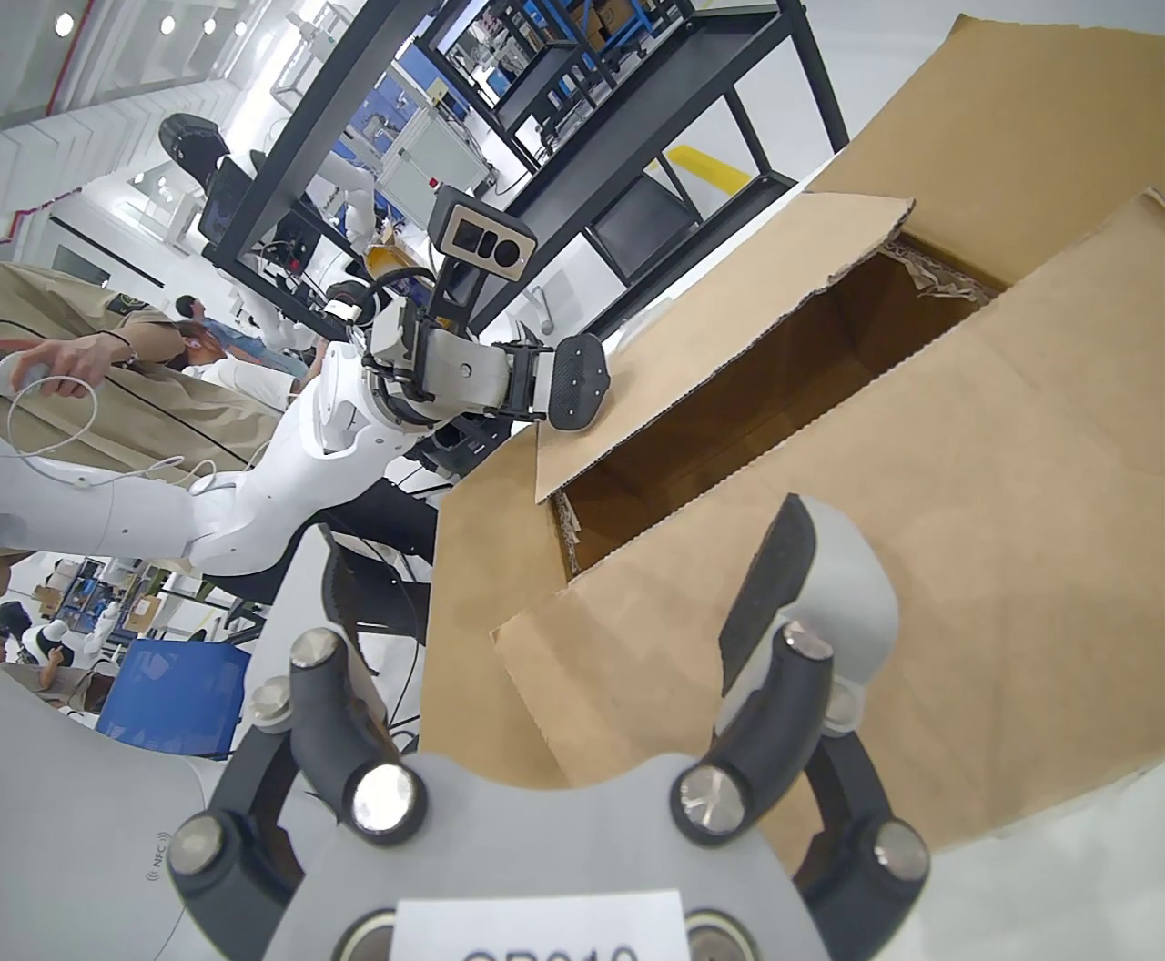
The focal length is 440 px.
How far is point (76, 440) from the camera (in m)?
0.57
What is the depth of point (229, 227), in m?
0.56
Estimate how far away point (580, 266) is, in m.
2.10
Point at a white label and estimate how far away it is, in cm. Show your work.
Location: (604, 925)
Endpoints: (395, 925), (684, 925)
Apparent size = 684 - 395 = 289 px
True size ≈ 3.2 cm
Depth = focal length × true size / apparent size = 440 × 3.2 / 289 = 4.9 cm
